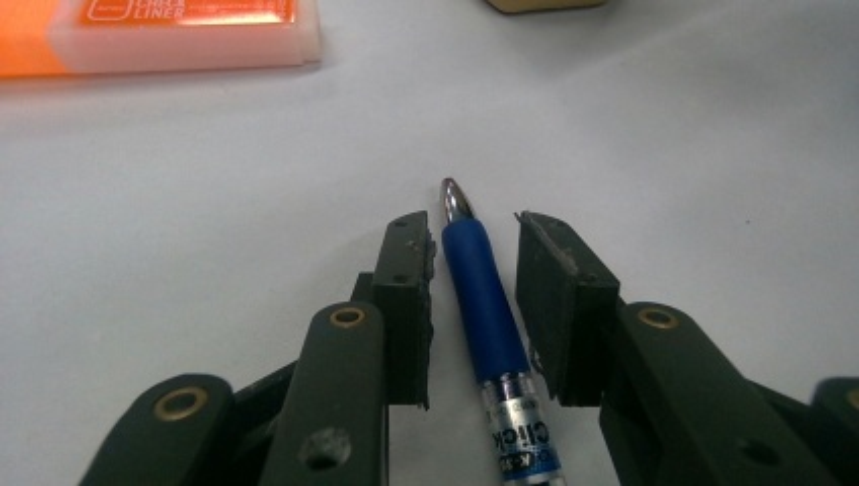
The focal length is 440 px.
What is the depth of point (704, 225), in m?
0.122
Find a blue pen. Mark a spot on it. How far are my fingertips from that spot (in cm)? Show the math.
Where the fingertips would meet: pixel (468, 250), depth ≈ 11.2 cm
Blue pen: pixel (519, 438), depth ≈ 8.5 cm
Forward = object depth - fingertip depth = 8.5 - 11.2 = -2.7 cm
Right of the fingertips ≈ 0.8 cm
Down from the fingertips ≈ 3.6 cm
Distance = sqrt(forward^2 + right^2 + down^2) = sqrt((-2.7)^2 + 0.8^2 + 3.6^2) = 4.6 cm
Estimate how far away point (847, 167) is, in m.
0.134
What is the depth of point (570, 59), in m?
0.157
